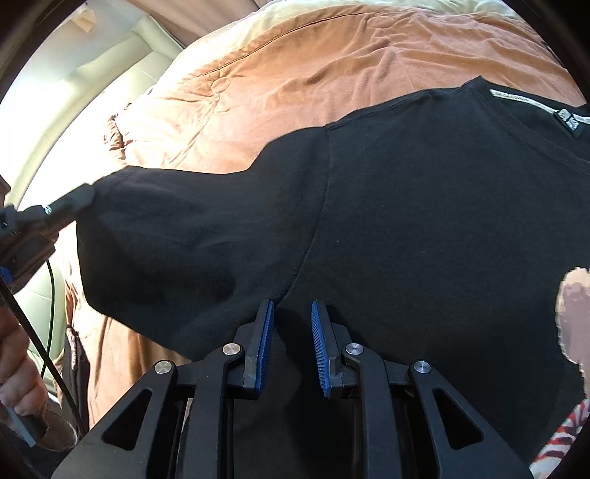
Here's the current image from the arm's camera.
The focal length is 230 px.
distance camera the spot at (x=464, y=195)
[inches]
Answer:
4.2 in.
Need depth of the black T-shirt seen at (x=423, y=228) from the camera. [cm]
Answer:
Roughly 11.4 cm from the viewpoint.
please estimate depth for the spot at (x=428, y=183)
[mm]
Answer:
It's about 119 mm away.
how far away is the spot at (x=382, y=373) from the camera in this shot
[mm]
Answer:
About 61 mm from the camera.
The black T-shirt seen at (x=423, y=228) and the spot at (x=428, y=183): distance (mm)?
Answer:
My estimate is 30 mm.
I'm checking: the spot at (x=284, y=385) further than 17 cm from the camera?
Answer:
no
